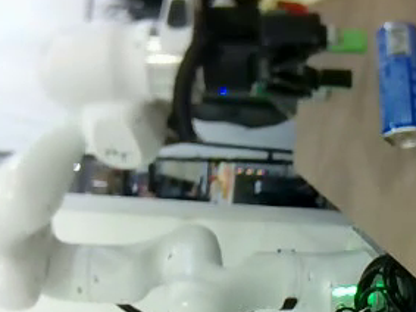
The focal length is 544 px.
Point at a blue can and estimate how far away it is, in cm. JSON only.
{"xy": [403, 84], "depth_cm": 55.7}
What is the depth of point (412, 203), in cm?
60.7
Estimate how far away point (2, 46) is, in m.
1.927
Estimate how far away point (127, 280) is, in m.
0.877
